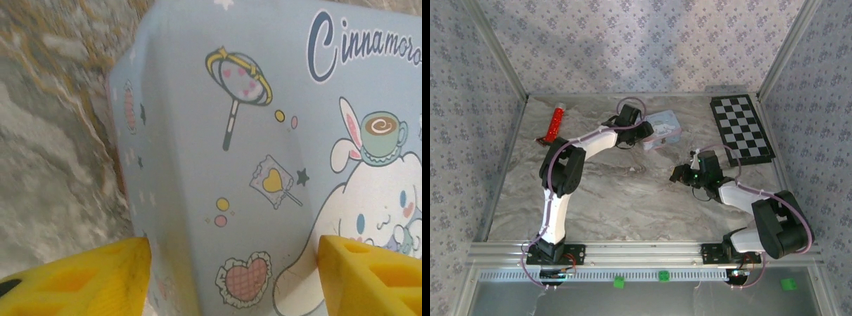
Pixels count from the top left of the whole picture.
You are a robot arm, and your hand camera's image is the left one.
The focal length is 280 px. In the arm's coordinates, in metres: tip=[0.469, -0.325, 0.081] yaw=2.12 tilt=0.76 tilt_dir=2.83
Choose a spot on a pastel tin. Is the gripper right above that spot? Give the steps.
Pastel tin: at (281, 154)
Where the gripper would land: (232, 251)
Error right in the image ~ 0.010 m
Error up in the image ~ 0.033 m
Image right, in the arm's axes = (cos(yaw), sin(yaw)) = (cos(2.12), sin(2.12)) = (-0.522, 0.853)
Image up, in the arm's axes = (-sin(yaw), cos(yaw)) = (-0.853, -0.522)
Move = error right * image right + error up * image up = 0.010 * (-0.522, 0.853) + 0.033 * (-0.853, -0.522) = (-0.033, -0.009) m
Target = tip + move = (0.469, -0.325) + (-0.033, -0.009) = (0.436, -0.334) m
Distance to move = sqrt((-0.033)**2 + (-0.009)**2) = 0.034 m
Lined up (within 0.02 m)? 0.034 >= 0.02, so no
